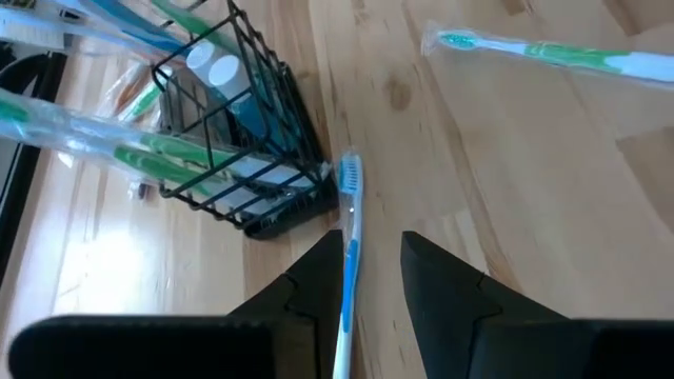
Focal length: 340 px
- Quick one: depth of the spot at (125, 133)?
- Somewhere near 18.3cm.
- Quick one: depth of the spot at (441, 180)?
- Somewhere near 24.0cm.
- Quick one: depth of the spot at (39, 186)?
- Somewhere near 42.7cm.
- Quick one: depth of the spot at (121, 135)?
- Somewhere near 18.2cm.
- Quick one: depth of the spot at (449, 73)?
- Somewhere near 27.0cm.
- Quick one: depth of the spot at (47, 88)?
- Somewhere near 49.6cm.
